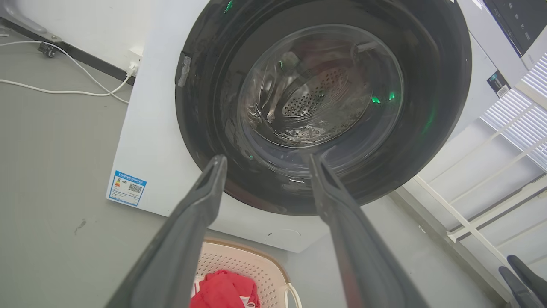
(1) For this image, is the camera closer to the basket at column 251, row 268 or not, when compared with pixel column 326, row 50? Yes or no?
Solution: No
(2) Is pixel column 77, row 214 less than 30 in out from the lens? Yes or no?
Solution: Yes
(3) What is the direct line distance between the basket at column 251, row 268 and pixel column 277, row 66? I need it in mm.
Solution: 495 mm
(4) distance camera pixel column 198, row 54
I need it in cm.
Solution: 30.9 cm
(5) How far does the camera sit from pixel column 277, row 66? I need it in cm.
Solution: 38.6 cm
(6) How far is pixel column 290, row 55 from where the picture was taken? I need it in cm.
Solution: 37.1 cm
